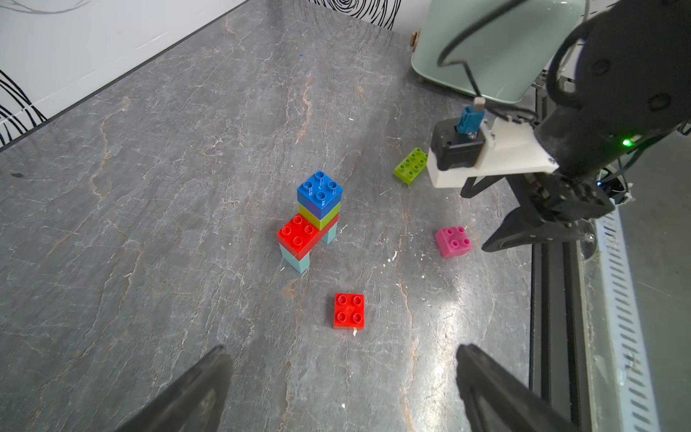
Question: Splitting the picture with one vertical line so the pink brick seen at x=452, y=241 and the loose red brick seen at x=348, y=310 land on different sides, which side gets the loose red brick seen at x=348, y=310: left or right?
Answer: left

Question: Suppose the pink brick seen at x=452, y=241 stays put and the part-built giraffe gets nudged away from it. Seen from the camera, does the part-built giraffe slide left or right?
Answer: left

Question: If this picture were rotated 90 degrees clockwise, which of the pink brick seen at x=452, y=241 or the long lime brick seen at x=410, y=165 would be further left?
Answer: the pink brick

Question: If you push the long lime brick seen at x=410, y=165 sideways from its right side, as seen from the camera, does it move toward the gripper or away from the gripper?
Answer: toward the gripper

